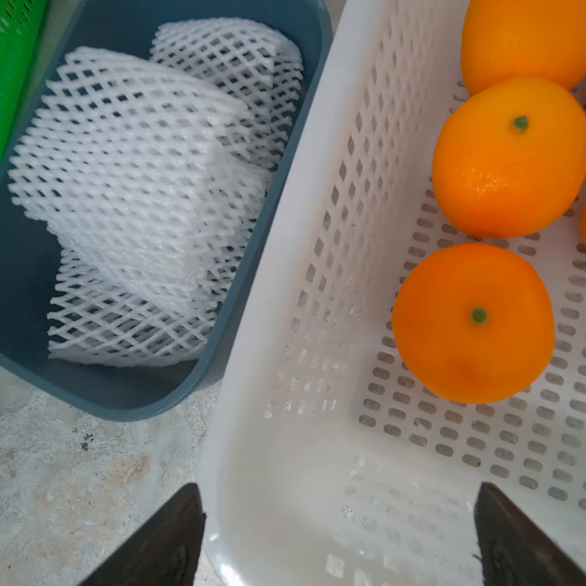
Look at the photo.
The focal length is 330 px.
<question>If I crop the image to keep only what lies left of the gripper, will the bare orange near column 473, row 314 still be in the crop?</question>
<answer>no</answer>
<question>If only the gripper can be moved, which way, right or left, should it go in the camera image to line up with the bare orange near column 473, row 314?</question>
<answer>right</answer>
